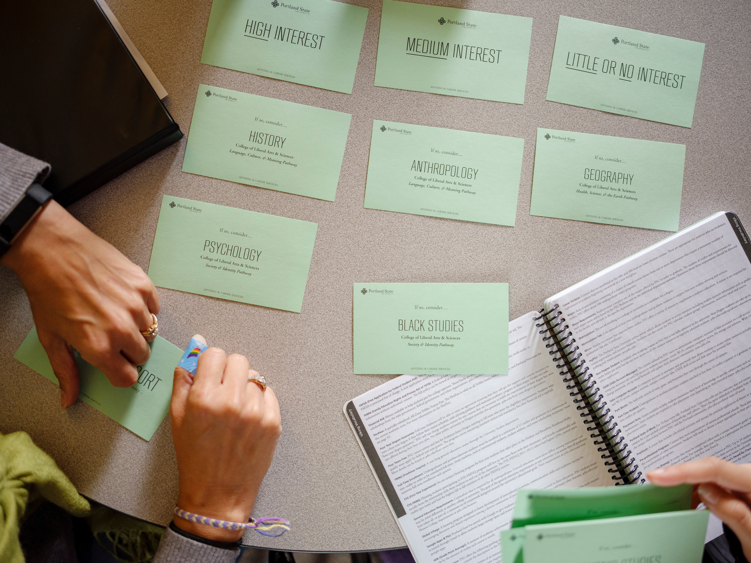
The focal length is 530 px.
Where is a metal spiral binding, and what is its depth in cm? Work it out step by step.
Pixel: (586, 397)
Opposite edges: (543, 308), (631, 483)
Span in the image = sqrt((631 - 543)^2 + (483 - 308)^2) = 196 px
Real span ≈ 15.4 cm
Depth = focal length * real span / span in the image = 530 * 15.4 / 196 = 41.6 cm
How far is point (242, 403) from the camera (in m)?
0.389
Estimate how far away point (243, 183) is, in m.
0.419
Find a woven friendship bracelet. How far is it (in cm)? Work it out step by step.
Pixel: (252, 524)
Opposite edges: (176, 515), (290, 528)
Span in the image = sqrt((290 - 176)^2 + (528 - 515)^2) = 115 px
Real span ≈ 8.6 cm
Depth = focal length * real span / span in the image = 530 * 8.6 / 115 = 39.6 cm
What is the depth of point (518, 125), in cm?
43.0
